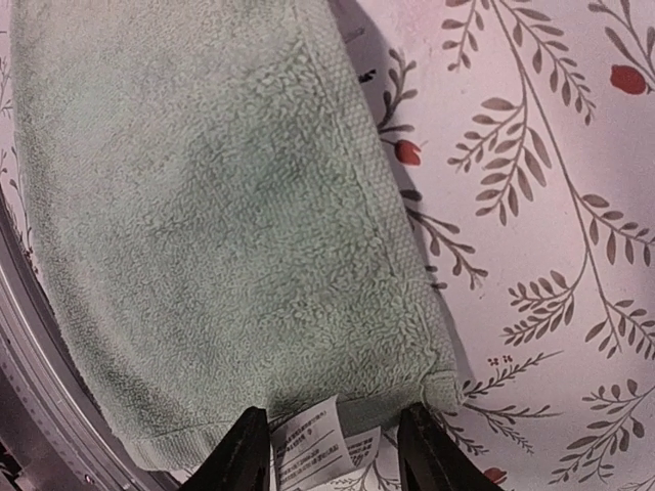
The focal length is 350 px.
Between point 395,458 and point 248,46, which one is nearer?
point 248,46

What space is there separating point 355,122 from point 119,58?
0.086 metres

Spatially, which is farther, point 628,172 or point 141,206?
point 141,206

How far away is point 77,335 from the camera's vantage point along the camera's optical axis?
0.134 m

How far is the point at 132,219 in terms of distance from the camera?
0.343ft

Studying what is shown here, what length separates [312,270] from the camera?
91 millimetres

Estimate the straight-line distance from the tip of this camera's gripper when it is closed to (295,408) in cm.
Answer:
1.5

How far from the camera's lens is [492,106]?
0.223ft

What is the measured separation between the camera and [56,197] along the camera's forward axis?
0.379 feet

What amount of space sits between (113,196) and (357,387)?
102mm

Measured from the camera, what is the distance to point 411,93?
0.072 meters

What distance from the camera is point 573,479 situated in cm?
8.4

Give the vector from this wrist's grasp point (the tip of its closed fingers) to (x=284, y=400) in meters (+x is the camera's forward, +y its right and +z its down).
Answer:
(0.009, -0.016, -0.002)

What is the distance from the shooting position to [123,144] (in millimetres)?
99

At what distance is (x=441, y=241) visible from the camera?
0.260 ft

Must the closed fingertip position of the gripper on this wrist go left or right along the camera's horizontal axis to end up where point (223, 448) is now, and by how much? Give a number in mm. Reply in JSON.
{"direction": "left", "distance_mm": 26}

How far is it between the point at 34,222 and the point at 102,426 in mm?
129

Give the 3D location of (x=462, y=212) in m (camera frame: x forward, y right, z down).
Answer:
(0.076, 0.030, -0.007)

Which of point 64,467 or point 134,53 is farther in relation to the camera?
point 64,467

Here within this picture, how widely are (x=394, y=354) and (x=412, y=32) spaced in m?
0.081

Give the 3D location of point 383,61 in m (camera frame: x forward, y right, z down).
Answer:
(0.072, 0.012, -0.042)

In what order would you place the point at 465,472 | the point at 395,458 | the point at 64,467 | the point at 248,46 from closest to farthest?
the point at 465,472
the point at 248,46
the point at 395,458
the point at 64,467

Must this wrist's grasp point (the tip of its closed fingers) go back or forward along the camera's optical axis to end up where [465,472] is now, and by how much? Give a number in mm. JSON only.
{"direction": "back", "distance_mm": 36}

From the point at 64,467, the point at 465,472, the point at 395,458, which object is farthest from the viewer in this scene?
the point at 64,467

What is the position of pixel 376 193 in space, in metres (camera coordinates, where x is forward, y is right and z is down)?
(0.082, 0.011, -0.012)

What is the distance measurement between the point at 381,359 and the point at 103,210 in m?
0.107
